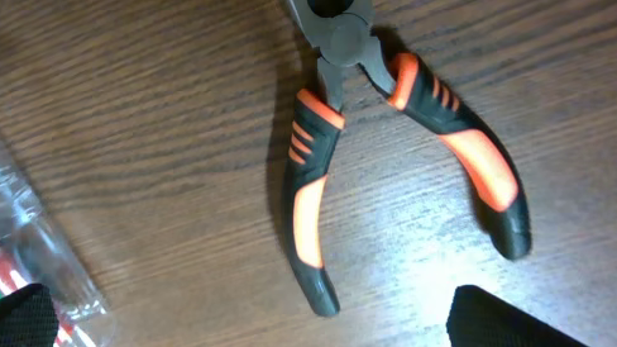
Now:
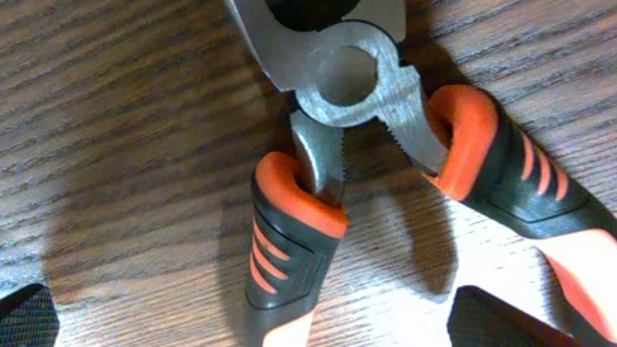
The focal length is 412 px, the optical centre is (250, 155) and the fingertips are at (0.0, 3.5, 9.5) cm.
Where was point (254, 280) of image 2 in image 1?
[292, 159]
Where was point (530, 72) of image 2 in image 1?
[443, 51]
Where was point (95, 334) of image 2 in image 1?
[183, 214]
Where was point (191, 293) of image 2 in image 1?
[248, 184]
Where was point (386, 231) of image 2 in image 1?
[368, 145]
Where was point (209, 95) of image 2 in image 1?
[272, 56]
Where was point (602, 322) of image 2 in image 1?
[491, 195]
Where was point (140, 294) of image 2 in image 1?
[217, 184]
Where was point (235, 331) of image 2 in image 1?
[273, 215]
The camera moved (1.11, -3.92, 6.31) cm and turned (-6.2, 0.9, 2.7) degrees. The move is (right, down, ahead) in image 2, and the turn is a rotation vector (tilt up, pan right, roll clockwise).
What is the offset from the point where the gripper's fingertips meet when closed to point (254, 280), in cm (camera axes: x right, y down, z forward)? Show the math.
In image 1: (292, 159)
Lens distortion: small
Without the rotation = (292, 159) rotated by (6.2, -0.9, -2.7) degrees = (285, 112)
Disparity in y = 112 − 280 = -168 px
Pixels from centre = 112 − 155 = -43 px
Depth = (focal length × move down − pixels from centre × move ahead) ÷ disparity = (412 × (-3.92) − (-43) × 6.31) ÷ (-168) = (-1615.04 − (-271.33)) ÷ (-168) = -1343.71 ÷ (-168) = 8.0 cm
Right of the camera = (x − centre x) × depth ÷ focal length = (254 − 250) × 8.0 ÷ 412 = 0.1 cm
Down from the camera = (y − centre y) × depth ÷ focal length = (280 − 155) × 8.0 ÷ 412 = 2.4 cm
From the fingertips = (right, down, depth) − fingertips = (0.1, 2.4, 8.0) − (0.0, 3.5, 9.5) = (0.1, -1.1, -1.5) cm
Would closing now pinch that exact spot? maybe
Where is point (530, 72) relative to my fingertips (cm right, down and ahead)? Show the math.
In image 1: (443, 51)
Lens distortion: small
Without the rotation = (443, 51) rotated by (6.2, -0.9, -2.7) degrees = (435, -6)
Disparity in x = 435 − 530 = -95 px
Pixels from centre = 435 − 250 = 185 px
Depth = (focal length × move right − pixels from centre × move ahead) ÷ disparity = (412 × 1.11 − 185 × 6.31) ÷ (-95) = (457.32 − 1167.35) ÷ (-95) = -710.03 ÷ (-95) = 7.5 cm
Right of the camera = (x − centre x) × depth ÷ focal length = (530 − 250) × 7.5 ÷ 412 = 5.1 cm
Down from the camera = (y − centre y) × depth ÷ focal length = (72 − 155) × 7.5 ÷ 412 = -1.5 cm
From the fingertips = (right, down, depth) − fingertips = (5.1, -1.5, 7.5) − (0.0, 3.5, 9.5) = (5.1, -5.0, -2.0) cm
Would closing now pinch that exact spot? no
